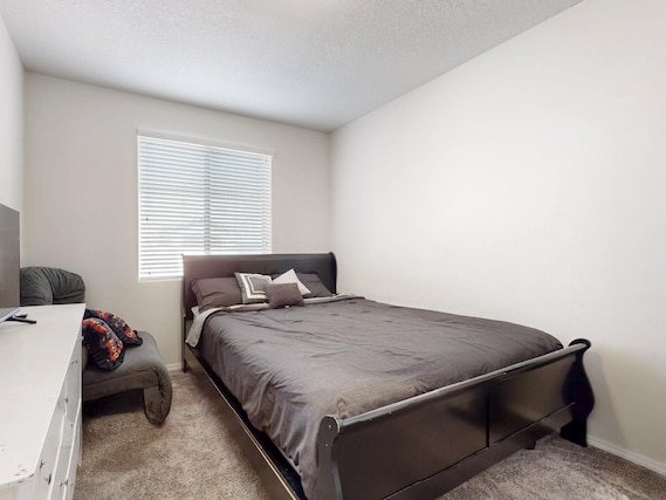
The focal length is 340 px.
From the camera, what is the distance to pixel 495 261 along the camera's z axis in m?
2.63

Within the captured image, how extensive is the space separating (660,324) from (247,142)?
143 inches

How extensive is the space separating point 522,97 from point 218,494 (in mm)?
3051

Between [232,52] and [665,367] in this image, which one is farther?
[232,52]

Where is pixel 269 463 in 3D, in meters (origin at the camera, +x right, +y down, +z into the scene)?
(-0.27, 0.89, 1.41)

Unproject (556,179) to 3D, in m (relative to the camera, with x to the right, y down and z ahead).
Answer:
(1.45, -0.46, 2.29)

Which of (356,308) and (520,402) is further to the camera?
(356,308)

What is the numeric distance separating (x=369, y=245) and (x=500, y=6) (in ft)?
7.44

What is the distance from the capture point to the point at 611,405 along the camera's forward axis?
2.08 metres

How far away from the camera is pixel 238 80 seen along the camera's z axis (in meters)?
2.91

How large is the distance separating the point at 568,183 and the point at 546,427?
4.81ft

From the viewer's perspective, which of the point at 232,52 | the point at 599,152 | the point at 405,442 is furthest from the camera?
the point at 232,52

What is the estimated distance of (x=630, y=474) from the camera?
186 centimetres

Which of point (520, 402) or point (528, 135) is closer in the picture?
point (520, 402)

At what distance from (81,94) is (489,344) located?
146 inches

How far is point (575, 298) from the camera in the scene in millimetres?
2215

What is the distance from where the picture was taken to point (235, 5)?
204cm

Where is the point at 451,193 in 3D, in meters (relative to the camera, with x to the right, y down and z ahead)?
(1.00, -0.48, 2.94)

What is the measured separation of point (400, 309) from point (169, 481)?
6.59 ft

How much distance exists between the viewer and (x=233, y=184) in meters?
3.69

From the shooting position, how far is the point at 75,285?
269 centimetres

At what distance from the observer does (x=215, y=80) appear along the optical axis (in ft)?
9.50

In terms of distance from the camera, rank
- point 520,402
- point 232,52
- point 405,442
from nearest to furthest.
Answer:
point 405,442
point 520,402
point 232,52
